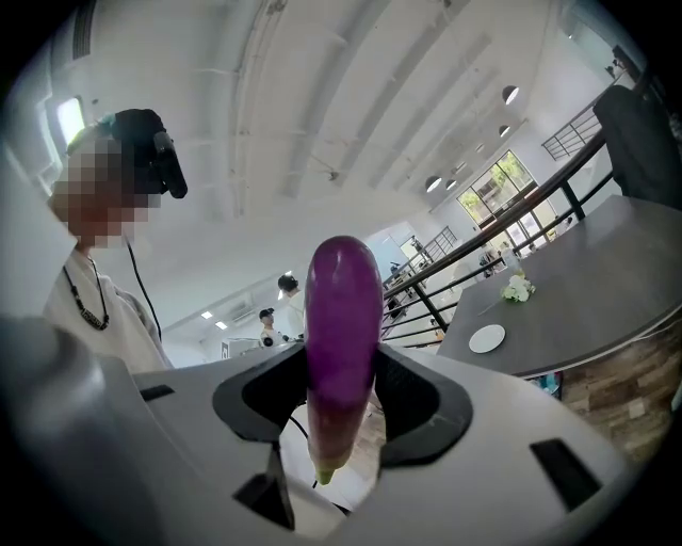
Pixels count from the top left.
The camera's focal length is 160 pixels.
> How far is the surface at (x=437, y=254) away from the surface at (x=290, y=257), in centimeters?
504 centimetres
> What's the straight distance from the surface at (x=467, y=183) over to the eggplant at pixel (x=344, y=311), in centimeters? It may not be in the frame, in which case answer "absent".
798 centimetres
> How far does the surface at (x=228, y=146) lie from the point of view of this shot, in centimeters?
139 centimetres
